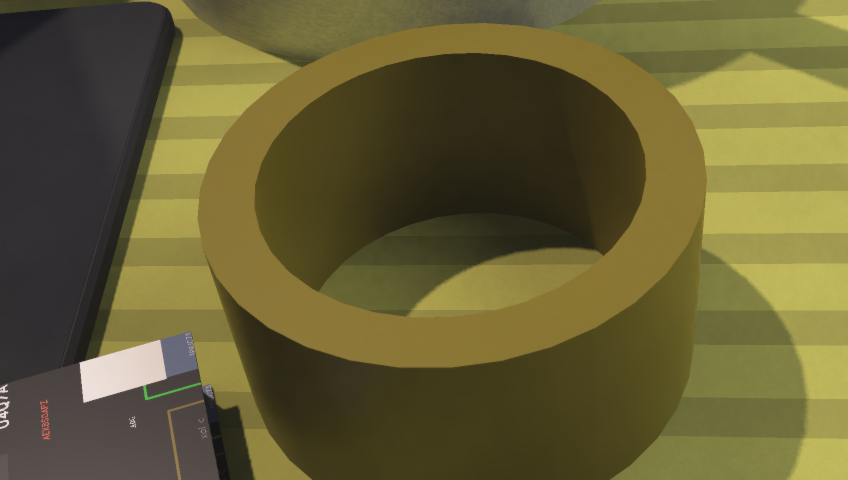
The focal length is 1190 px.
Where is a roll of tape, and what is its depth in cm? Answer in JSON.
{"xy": [449, 155], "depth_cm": 27.8}
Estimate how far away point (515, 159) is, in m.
0.276
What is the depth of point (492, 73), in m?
0.260
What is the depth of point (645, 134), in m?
0.232
